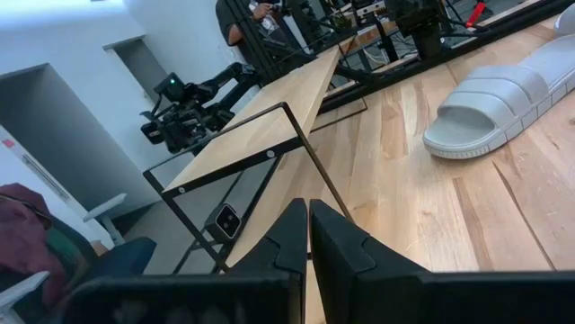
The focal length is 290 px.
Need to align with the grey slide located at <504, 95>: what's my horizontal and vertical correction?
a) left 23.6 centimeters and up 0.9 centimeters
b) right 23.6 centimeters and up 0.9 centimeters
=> b
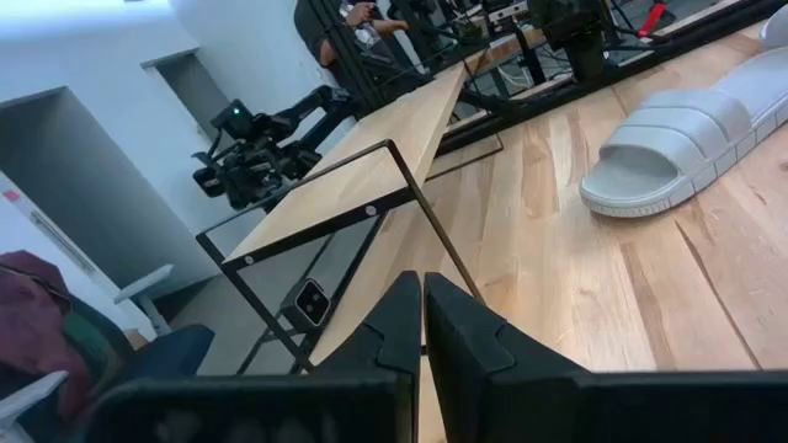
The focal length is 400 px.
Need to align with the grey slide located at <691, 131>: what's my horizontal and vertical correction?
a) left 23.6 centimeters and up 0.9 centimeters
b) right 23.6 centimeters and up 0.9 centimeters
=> b
